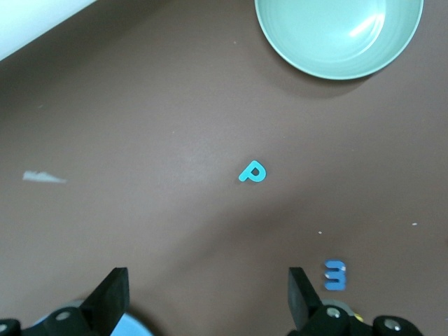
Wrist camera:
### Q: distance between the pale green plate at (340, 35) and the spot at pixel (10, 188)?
46.3 cm

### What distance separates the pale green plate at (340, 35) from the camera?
34.3 cm

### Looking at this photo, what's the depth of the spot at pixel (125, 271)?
14.8 cm

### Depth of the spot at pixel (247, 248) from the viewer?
34.5 cm

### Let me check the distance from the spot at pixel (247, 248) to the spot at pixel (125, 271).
21.8 cm

